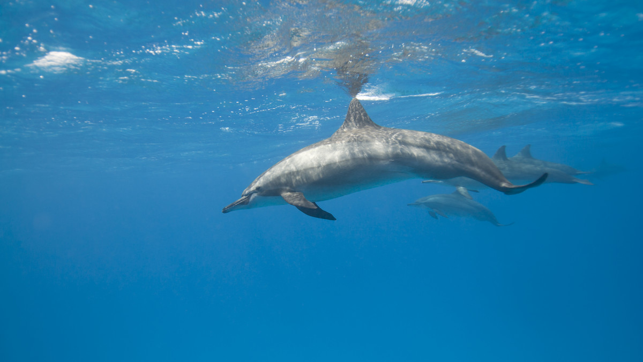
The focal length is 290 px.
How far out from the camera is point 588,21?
8.31 m

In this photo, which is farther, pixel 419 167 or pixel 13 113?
pixel 13 113

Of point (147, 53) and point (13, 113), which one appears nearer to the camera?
point (147, 53)

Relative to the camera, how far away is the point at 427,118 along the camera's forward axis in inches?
817

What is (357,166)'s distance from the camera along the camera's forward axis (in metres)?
4.21

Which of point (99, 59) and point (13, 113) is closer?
point (99, 59)

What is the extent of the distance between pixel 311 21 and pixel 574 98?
16912mm

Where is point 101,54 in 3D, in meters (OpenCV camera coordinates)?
(-7.38, -4.24, 9.56)

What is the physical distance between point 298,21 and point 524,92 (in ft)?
45.2

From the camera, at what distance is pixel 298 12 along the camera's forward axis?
773 centimetres

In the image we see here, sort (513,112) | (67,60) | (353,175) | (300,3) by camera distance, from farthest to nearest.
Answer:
(513,112), (67,60), (300,3), (353,175)

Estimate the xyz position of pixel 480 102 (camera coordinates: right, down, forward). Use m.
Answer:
(9.64, -4.76, 17.33)

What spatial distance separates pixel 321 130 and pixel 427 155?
19.1 m

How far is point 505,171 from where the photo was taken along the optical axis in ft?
35.7

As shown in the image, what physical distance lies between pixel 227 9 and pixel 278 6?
1386 millimetres

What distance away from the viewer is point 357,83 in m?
13.5

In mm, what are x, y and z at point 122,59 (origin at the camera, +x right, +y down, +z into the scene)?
(-6964, -4257, 10016)

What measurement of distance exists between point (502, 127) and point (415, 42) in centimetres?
1921

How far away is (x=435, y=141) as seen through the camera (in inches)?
177

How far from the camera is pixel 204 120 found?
58.9 feet

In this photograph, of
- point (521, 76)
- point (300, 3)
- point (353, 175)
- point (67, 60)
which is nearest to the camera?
point (353, 175)

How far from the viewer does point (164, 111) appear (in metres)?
15.8

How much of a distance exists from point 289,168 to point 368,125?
198 centimetres
